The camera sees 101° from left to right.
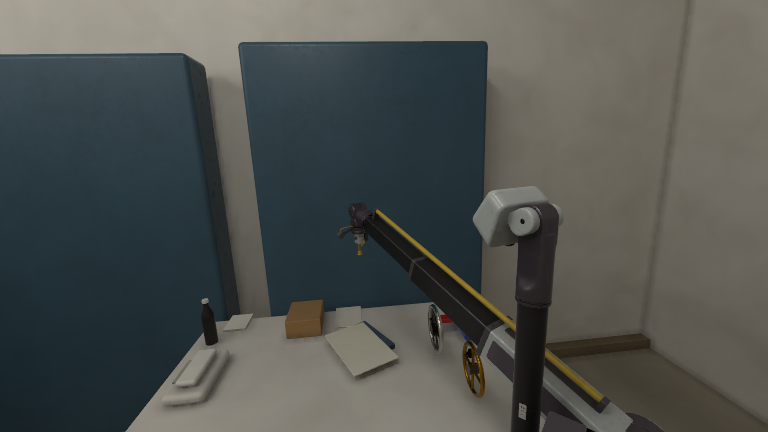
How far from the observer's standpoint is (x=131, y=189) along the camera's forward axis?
170.7cm

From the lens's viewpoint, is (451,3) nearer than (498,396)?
No

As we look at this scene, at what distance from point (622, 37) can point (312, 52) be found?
6.821ft

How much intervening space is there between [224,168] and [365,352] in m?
1.443

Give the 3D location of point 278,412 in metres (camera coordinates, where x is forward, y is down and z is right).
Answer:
(1.183, 0.730, -0.392)

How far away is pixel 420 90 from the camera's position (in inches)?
69.73

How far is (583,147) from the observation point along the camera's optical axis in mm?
2286

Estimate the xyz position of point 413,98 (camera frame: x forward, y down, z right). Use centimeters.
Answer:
(177.6, -65.5, 16.4)

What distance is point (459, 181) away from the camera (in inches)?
74.91

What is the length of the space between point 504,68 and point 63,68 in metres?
2.446

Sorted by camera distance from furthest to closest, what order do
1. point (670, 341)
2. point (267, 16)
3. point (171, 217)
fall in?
point (670, 341)
point (267, 16)
point (171, 217)

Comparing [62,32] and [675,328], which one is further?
[675,328]

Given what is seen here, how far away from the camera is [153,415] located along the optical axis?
1.191 m

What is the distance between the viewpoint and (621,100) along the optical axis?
224.6cm

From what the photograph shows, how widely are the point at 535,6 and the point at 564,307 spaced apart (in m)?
2.188

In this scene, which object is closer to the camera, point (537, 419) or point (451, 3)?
point (537, 419)

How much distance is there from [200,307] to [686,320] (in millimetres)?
3314

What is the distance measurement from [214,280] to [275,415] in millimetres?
974

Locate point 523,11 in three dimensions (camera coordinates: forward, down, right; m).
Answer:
(2.051, -1.317, 0.899)

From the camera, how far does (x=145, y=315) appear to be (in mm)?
1853

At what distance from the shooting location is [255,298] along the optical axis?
2.239 m

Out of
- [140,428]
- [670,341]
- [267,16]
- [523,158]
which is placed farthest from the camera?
[670,341]

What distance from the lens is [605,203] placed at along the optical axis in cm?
239.6
